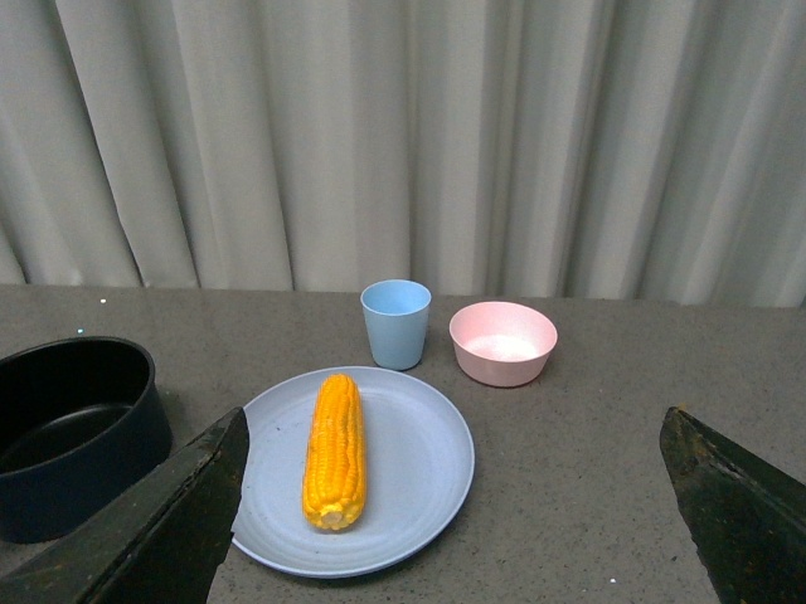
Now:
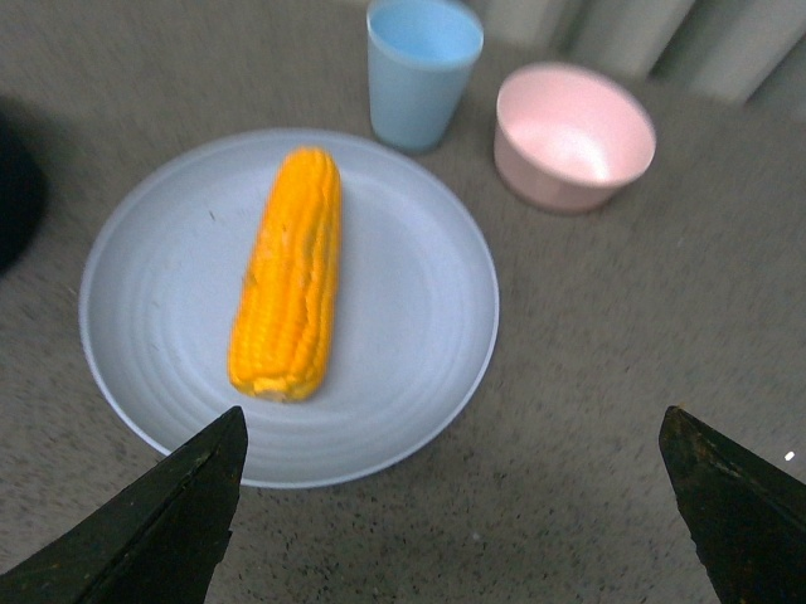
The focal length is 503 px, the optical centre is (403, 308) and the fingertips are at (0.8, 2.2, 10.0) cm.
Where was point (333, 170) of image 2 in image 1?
[353, 384]
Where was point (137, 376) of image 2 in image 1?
[241, 529]
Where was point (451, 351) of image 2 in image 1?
[449, 483]
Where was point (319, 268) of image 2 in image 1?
[352, 436]
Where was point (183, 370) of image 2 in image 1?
[269, 524]
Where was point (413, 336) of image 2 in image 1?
[422, 479]
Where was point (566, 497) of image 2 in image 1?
[553, 570]
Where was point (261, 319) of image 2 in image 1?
[321, 467]
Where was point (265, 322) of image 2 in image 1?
[323, 468]
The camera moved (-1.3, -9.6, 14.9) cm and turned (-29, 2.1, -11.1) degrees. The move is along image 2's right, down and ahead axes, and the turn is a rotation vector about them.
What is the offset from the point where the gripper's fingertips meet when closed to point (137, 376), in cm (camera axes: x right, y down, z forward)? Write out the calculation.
Match in image 1: (241, 529)
Lens distortion: small
With the camera's turn undone = (241, 529) rotated by (29, -2.1, 11.1) degrees = (219, 229)
Shift in y = 229 - 376 = -147 px
Pixels from centre = 229 - 308 = -79 px
Depth = (focal length · move down - pixels from centre · move ahead) / shift = (503 · (-9.6) - (-79) · 14.9) / (-147) = (-4828.8 - (-1177.1)) / (-147) = -3651.7 / (-147) = 24.8 cm
Right of the camera = (x - centre x) · depth / focal length = (137 - 403) · 24.8 / 503 = -13.1 cm
Down from the camera = (y - centre y) · depth / focal length = (376 - 308) · 24.8 / 503 = 3.4 cm
Offset = (right, down, depth) - fingertips = (-13.1, 3.4, 24.8) - (0.8, 2.2, 10.0) = (-13.9, 1.2, 14.8) cm
Between the fingers? no
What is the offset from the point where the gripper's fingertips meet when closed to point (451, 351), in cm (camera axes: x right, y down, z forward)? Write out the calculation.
Match in image 1: (449, 483)
Lens distortion: small
With the camera's turn undone = (449, 483) rotated by (29, -2.1, 11.1) degrees = (420, 226)
Shift in y = 226 - 351 = -125 px
Pixels from centre = 226 - 308 = -82 px
Depth = (focal length · move down - pixels from centre · move ahead) / shift = (503 · (-9.6) - (-82) · 14.9) / (-125) = (-4828.8 - (-1221.8)) / (-125) = -3607 / (-125) = 28.9 cm
Right of the camera = (x - centre x) · depth / focal length = (451 - 403) · 28.9 / 503 = 2.8 cm
Down from the camera = (y - centre y) · depth / focal length = (351 - 308) · 28.9 / 503 = 2.5 cm
Offset = (right, down, depth) - fingertips = (2.8, 2.5, 28.9) - (0.8, 2.2, 10.0) = (2.0, 0.3, 18.9) cm
Between the fingers? no
